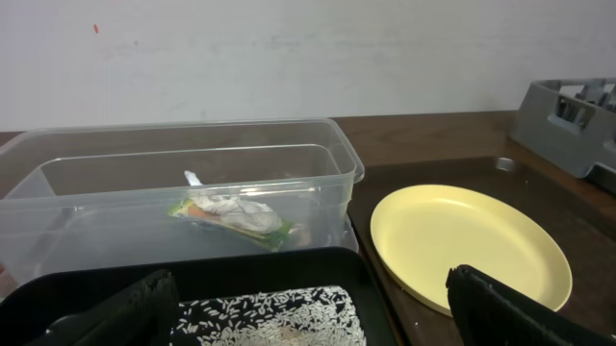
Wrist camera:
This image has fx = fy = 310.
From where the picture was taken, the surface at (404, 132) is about 58.1 cm away.
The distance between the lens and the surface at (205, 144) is 34.9 cm.
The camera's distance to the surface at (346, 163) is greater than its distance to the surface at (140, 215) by 4.9 cm.
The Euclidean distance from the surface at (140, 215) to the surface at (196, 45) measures 37.0 cm.
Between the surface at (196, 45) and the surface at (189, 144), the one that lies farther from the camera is the surface at (196, 45).
